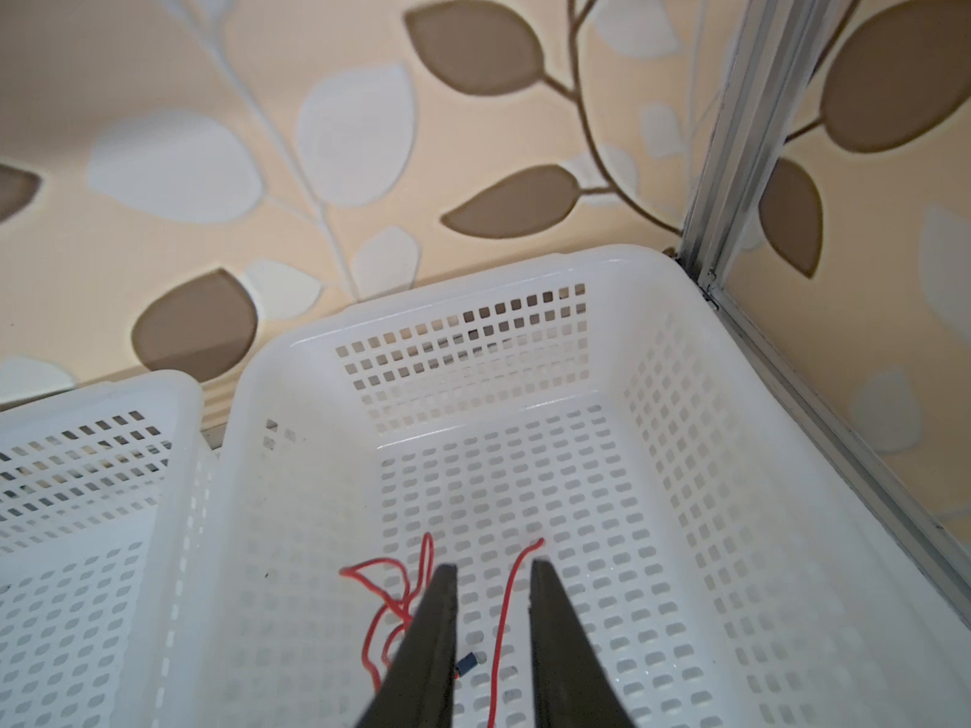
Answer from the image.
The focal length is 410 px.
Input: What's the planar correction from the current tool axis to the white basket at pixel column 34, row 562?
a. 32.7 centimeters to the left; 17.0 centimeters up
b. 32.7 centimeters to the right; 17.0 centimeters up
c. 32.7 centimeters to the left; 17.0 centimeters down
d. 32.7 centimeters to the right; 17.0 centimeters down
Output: c.
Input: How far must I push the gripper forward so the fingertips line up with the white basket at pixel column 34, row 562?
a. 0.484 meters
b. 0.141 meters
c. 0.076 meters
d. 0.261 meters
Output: b.
